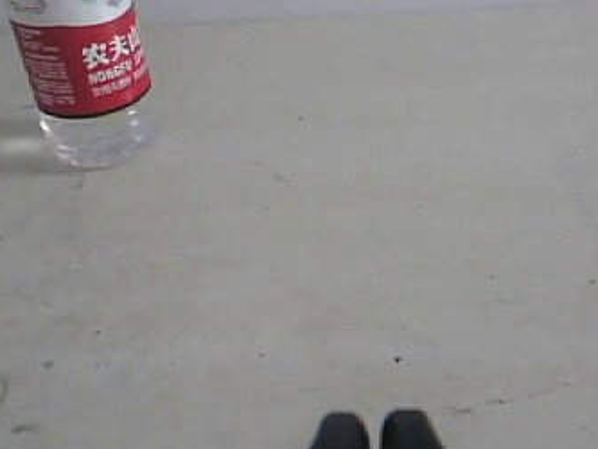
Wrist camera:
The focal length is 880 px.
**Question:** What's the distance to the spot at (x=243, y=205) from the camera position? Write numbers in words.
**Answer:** four hundred seventy-seven millimetres

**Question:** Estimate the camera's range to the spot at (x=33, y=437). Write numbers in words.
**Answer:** three hundred fifty-seven millimetres

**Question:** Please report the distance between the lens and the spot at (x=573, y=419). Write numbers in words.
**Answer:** three hundred thirty-two millimetres

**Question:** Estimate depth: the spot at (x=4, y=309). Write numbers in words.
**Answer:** four hundred twenty-four millimetres

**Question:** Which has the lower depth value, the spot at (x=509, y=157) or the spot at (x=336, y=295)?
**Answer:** the spot at (x=336, y=295)

